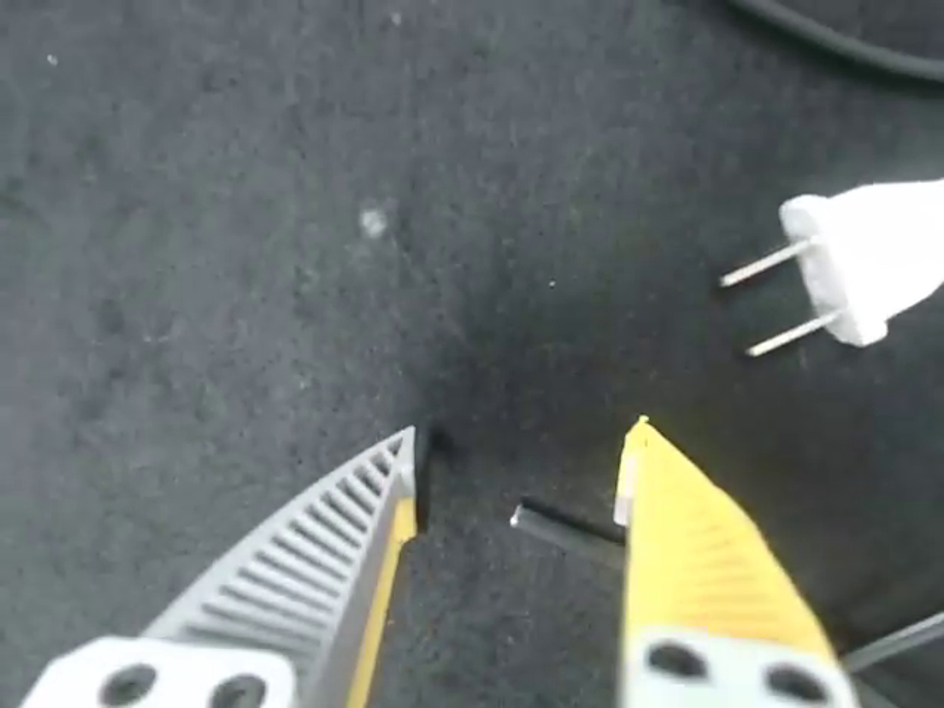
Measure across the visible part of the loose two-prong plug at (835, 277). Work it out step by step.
Physical span ≈ 2.3 cm
Edge pixels: (830, 197), (840, 341)
Apparent span = √((840 − 830)² + (341 − 197)²) = 144 px
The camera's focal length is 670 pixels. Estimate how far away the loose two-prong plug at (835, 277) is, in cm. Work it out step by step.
Distance = focal length × physical span ÷ apparent span = 670 × 2.3 ÷ 144 = 10.7 cm
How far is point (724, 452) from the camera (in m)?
0.12
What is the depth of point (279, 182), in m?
0.11
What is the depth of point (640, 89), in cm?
10.5
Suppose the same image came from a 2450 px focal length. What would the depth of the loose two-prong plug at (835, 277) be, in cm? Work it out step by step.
Distance = focal length × physical span ÷ apparent span = 2450 × 2.3 ÷ 144 = 39.1 cm
